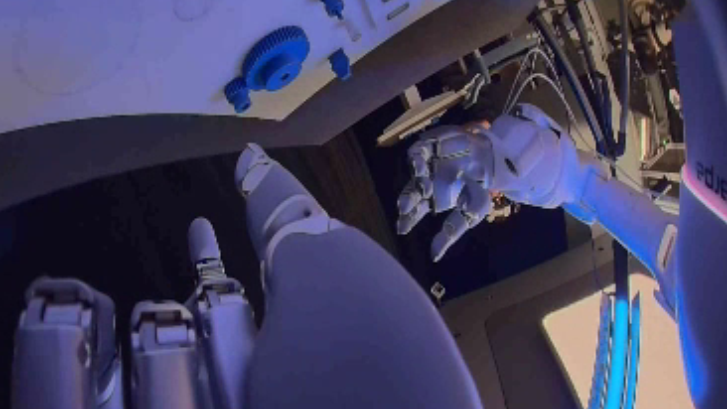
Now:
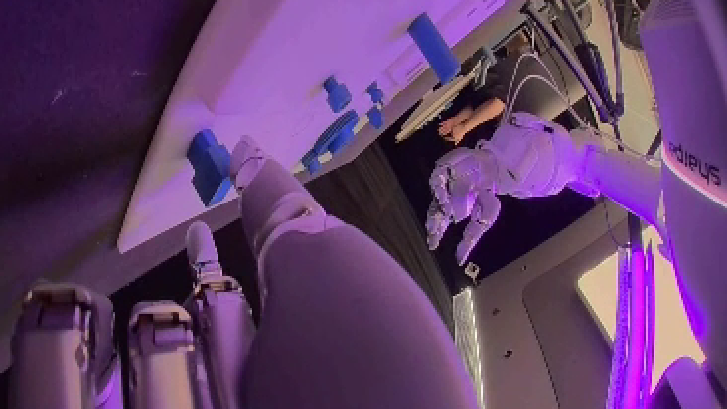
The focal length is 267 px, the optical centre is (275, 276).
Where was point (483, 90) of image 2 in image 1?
[474, 109]
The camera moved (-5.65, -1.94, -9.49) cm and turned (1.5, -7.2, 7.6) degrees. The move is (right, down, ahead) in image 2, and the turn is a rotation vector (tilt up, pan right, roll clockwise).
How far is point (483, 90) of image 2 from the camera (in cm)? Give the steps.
In image 1: (474, 109)
Lens distortion: too large to triangulate
Estimated depth ≈ 113.7 cm
